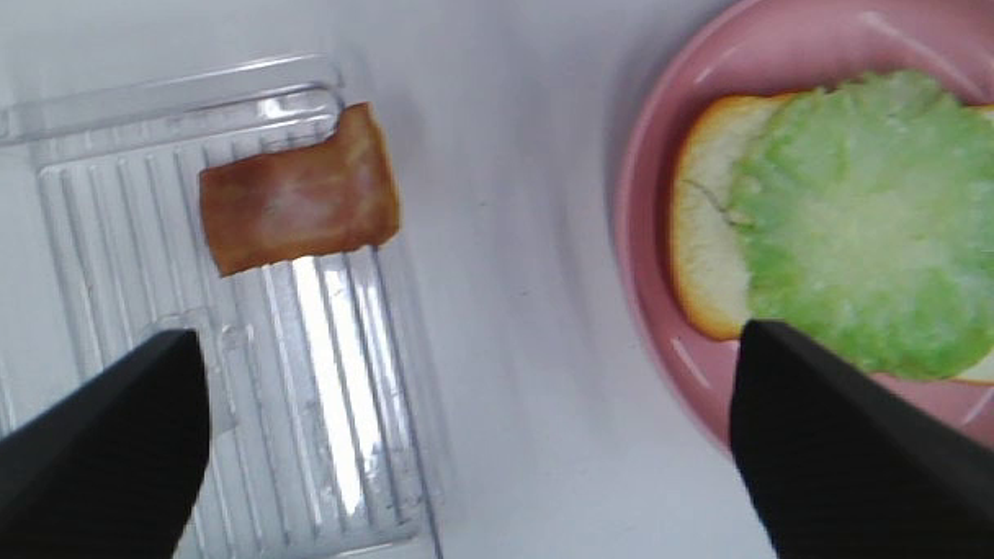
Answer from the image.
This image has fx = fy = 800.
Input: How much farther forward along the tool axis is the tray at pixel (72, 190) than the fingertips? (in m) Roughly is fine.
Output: Around 0.19 m to go.
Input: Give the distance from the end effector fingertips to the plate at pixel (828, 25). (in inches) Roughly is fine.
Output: My estimate: 10 in.
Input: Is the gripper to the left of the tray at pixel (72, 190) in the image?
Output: no
